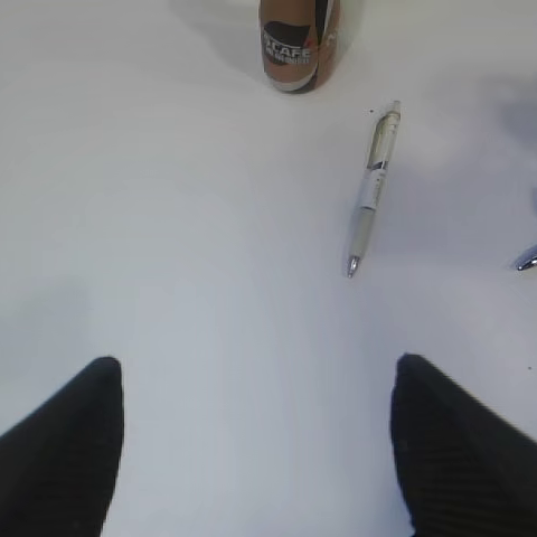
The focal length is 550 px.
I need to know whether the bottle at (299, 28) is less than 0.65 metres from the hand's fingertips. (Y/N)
Y
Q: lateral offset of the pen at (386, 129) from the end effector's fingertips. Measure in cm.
Right by 10.4 centimetres
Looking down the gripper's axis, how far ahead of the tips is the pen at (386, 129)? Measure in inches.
13.1 inches
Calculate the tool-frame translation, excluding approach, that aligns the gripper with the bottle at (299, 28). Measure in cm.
Right by 3.1 centimetres, then up by 7.9 centimetres
